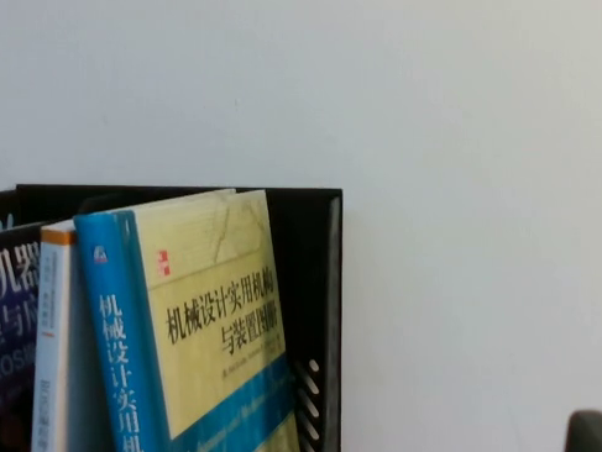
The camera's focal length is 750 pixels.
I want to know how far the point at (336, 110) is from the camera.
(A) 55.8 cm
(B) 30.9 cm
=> A
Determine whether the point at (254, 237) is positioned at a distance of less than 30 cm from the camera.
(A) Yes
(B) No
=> B
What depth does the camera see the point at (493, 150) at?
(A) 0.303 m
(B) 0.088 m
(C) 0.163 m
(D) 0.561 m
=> D
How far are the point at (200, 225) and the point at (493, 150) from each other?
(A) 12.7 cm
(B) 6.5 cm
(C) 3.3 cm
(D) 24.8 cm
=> D
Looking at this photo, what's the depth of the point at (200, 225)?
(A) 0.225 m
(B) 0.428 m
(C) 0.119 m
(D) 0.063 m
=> B
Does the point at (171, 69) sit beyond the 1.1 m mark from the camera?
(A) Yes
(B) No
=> B
